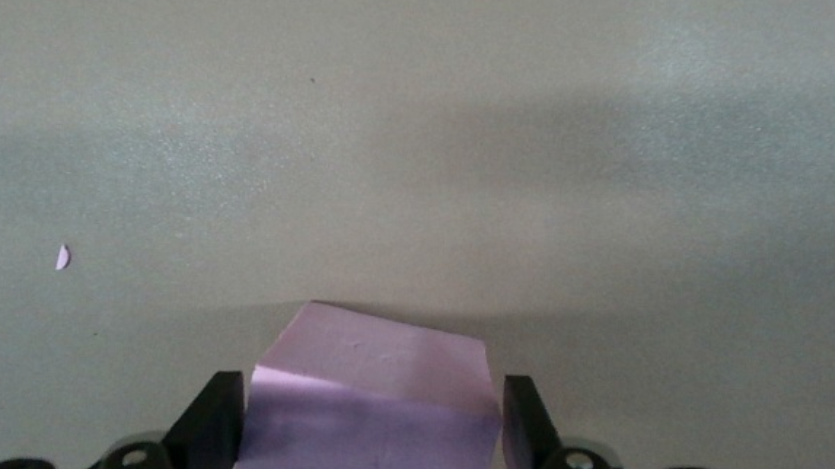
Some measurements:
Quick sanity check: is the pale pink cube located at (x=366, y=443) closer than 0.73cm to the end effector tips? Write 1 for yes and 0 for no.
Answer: 0
